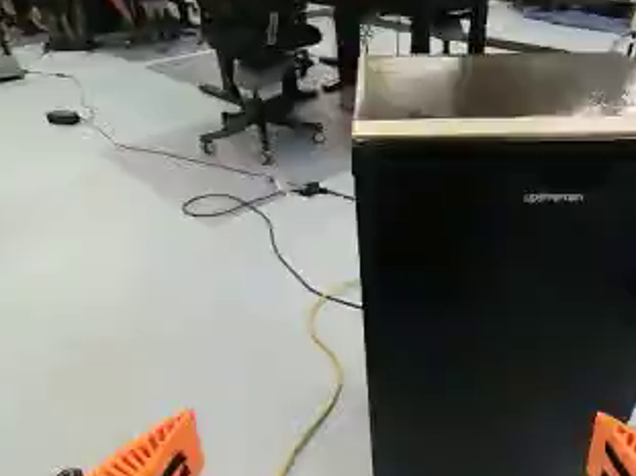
Compared to the fridge at (528, 325), how much farther from the lens is pixel (459, 444)?
a: 0.09 m b: 0.25 m c: 0.15 m d: 0.41 m
c
What's the depth to pixel (105, 323)?
a: 0.94 m b: 1.59 m
b
The fridge at (528, 325) and pixel (297, 370): distance?
a: 0.80 m b: 5.32 m c: 2.83 m d: 1.50 m
a
Depth to pixel (76, 17), please.
a: 8.41 m b: 21.24 m c: 5.29 m d: 13.37 m
c
Which lies at the greater depth: pixel (297, 370) or pixel (183, 115)?
a: pixel (183, 115) b: pixel (297, 370)
a
how far away is pixel (91, 427) from the camera in this shot
a: 1.79 m b: 1.23 m
b
What's the 3D distance pixel (105, 323) to pixel (183, 115)?
a: 2.00 m b: 1.26 m
a
